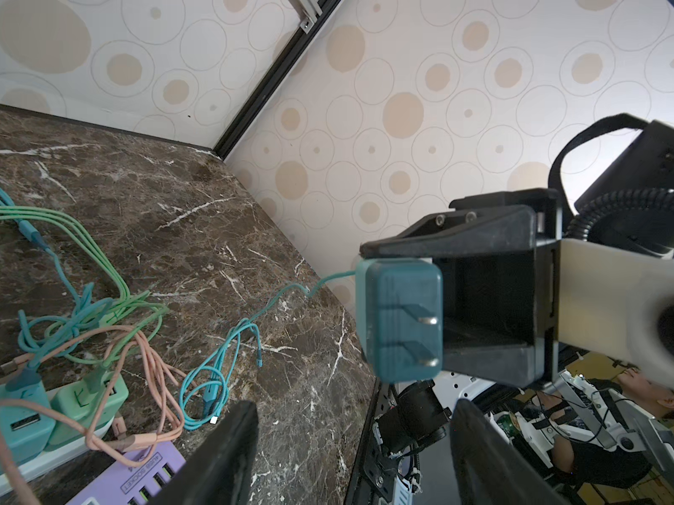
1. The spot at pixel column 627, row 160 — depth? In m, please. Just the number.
0.159
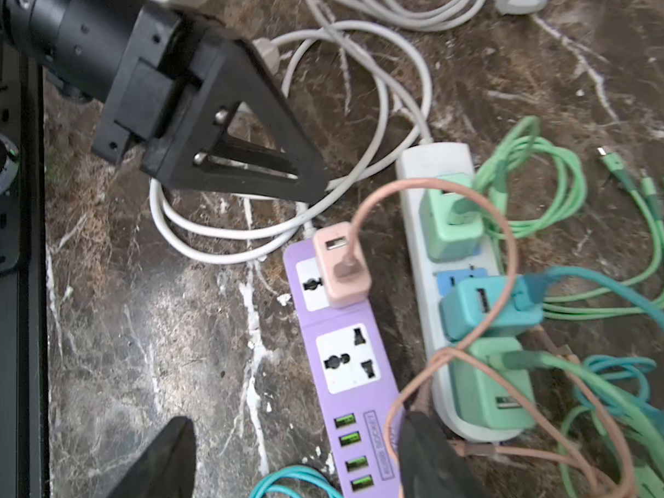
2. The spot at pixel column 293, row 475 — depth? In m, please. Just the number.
0.246
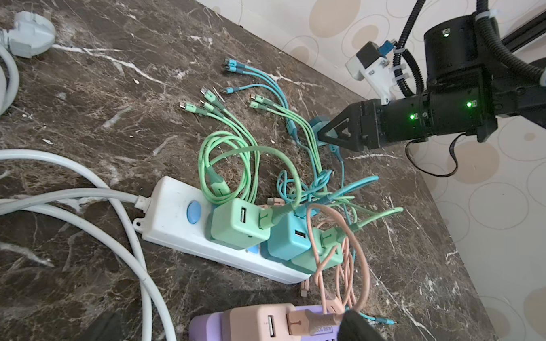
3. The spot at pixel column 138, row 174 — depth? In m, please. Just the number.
0.247
